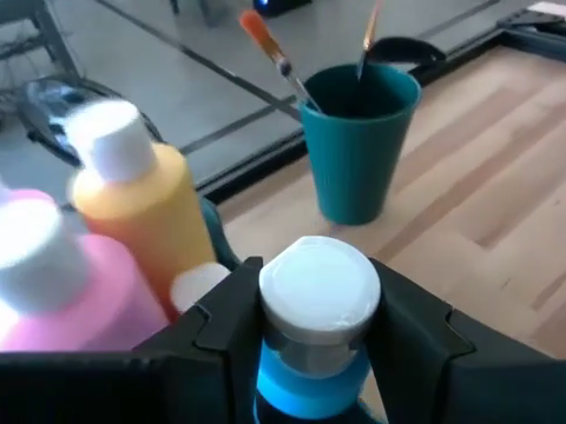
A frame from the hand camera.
<question>How wide does the hand have to open to take the teal cup near (355, 133)? Use cm.</question>
<answer>6.7 cm.</answer>
<question>Distance from camera: which is greater, the pink bottle near (72, 302) or the teal cup near (355, 133)?</question>
<answer>The teal cup.</answer>
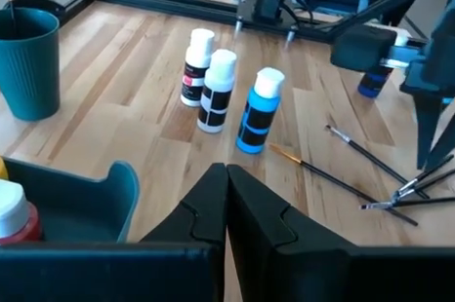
<question>How wide does the hand have to open to take the blue bottle near (265, 95)? Use cm.</question>
<answer>3.0 cm.</answer>
<question>Distance from camera: which is greater, the thin paintbrush near (275, 147) or the teal cup near (21, 50)?</question>
<answer>The thin paintbrush.</answer>
